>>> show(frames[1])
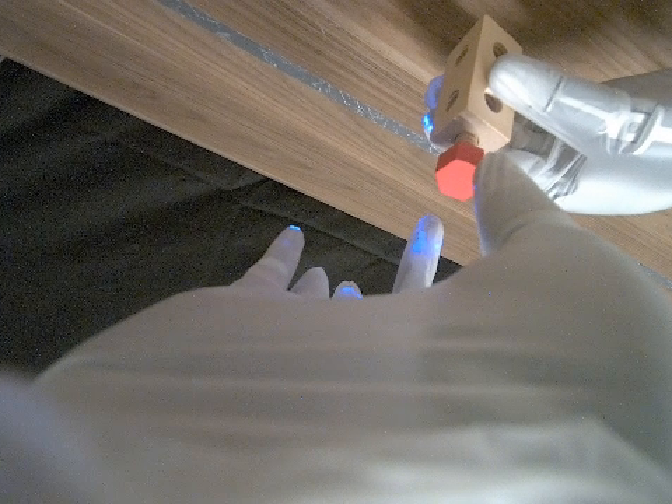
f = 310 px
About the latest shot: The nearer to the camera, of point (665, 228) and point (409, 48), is point (409, 48).
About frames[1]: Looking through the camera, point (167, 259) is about 53.2 centimetres away.
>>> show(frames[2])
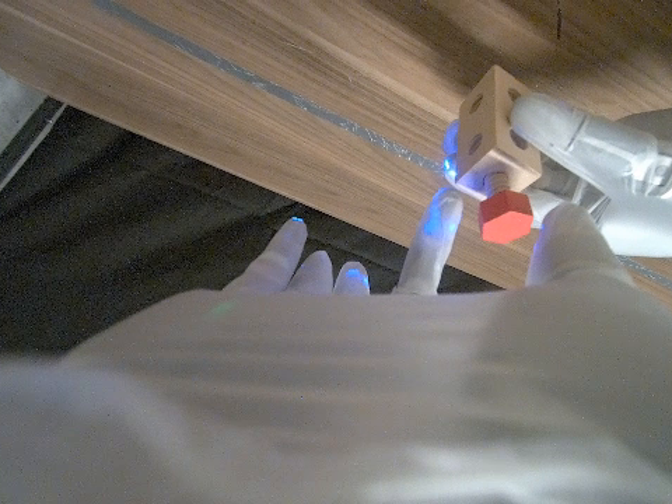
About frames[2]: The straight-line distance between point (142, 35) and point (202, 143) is 17.5 centimetres.
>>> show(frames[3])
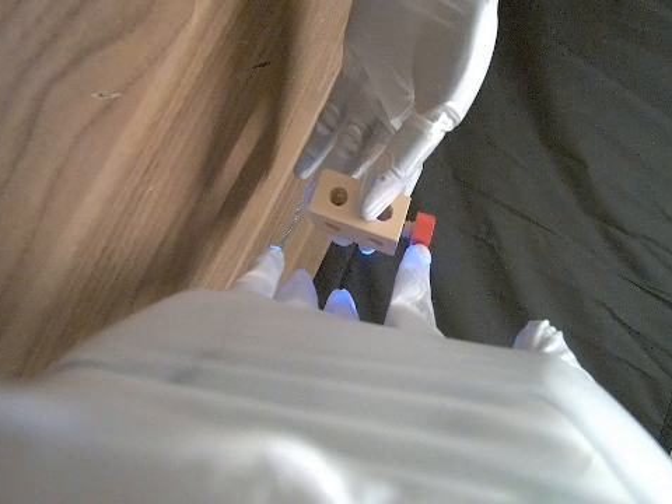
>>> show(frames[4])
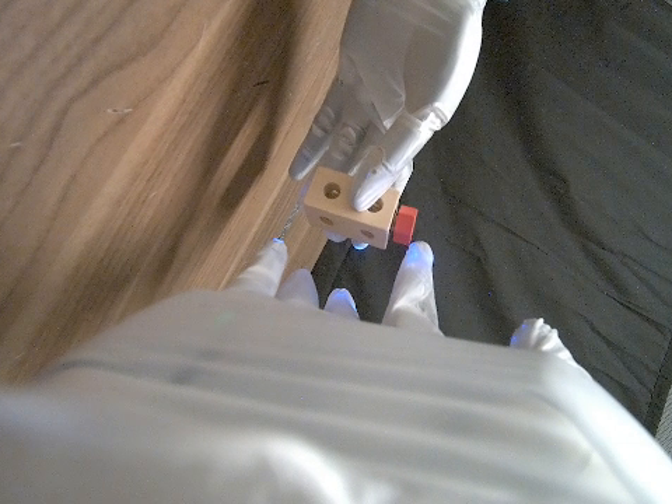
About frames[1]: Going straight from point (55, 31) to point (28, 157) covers 17.6 centimetres.
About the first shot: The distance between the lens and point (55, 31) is 43.5 centimetres.
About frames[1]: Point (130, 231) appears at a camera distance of 52.7 centimetres.
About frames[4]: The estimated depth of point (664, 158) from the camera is 67.5 centimetres.
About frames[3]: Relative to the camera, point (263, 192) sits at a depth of 32.6 centimetres.
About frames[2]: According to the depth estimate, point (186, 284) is 55.6 centimetres from the camera.
